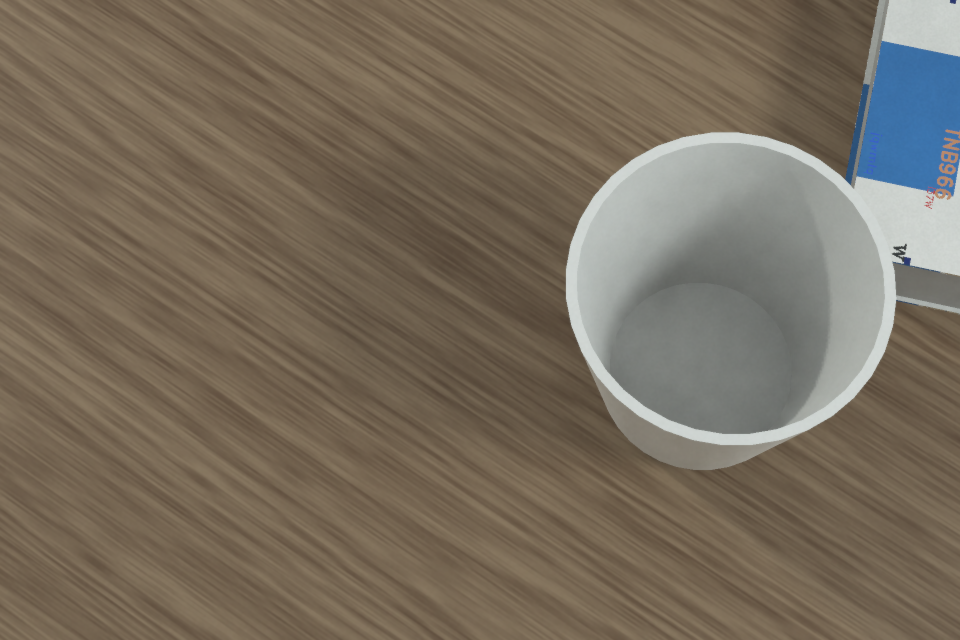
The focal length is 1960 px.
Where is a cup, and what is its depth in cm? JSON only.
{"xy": [727, 296], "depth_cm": 60.5}
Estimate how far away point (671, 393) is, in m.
0.596
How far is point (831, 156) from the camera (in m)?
0.623
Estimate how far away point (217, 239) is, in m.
0.616
